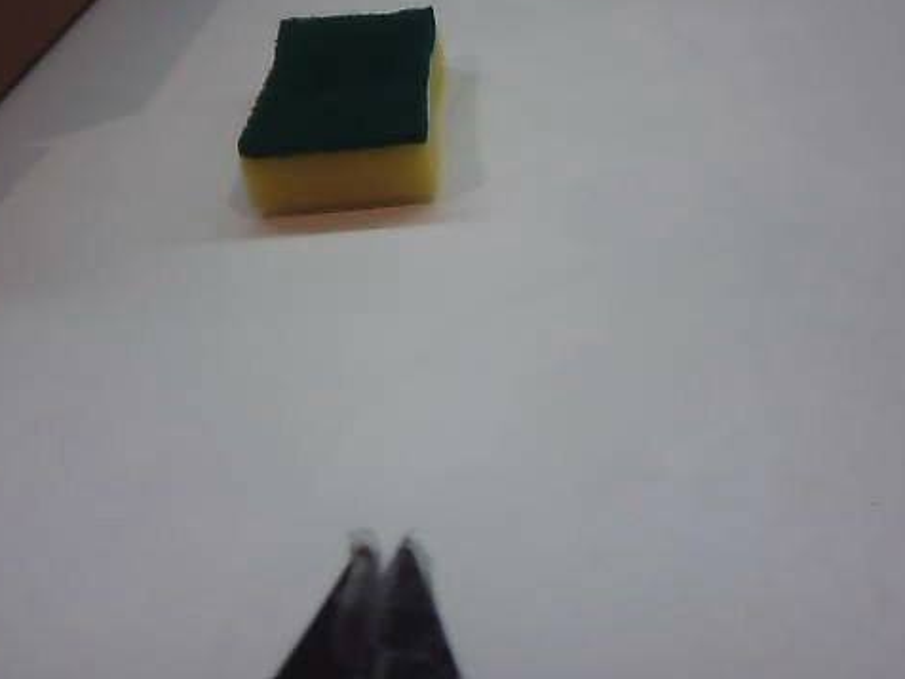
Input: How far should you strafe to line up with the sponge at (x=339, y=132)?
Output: left: 4.4 centimeters
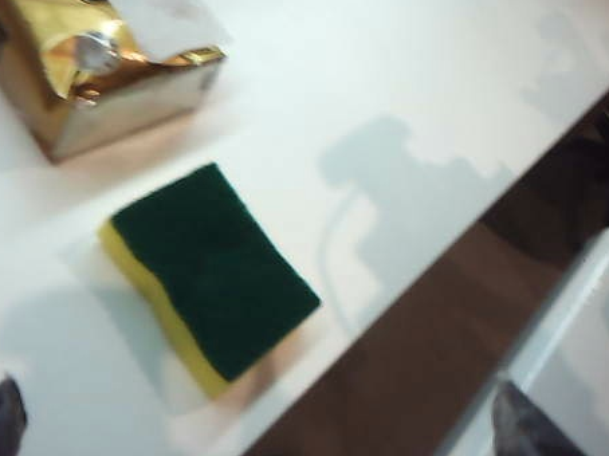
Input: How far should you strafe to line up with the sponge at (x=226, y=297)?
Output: left: 3.8 centimeters
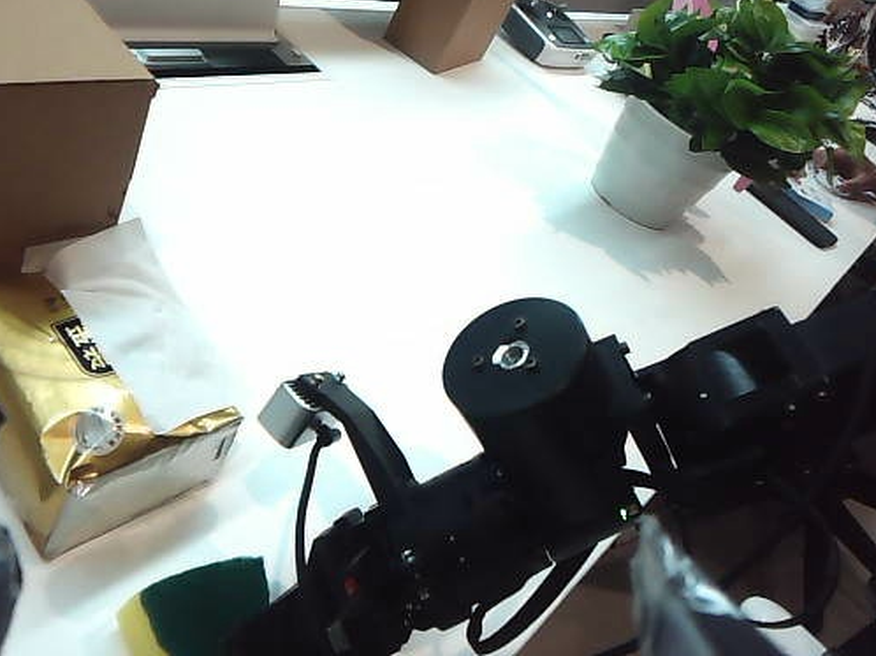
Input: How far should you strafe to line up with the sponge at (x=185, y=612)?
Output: left: 9.0 centimeters
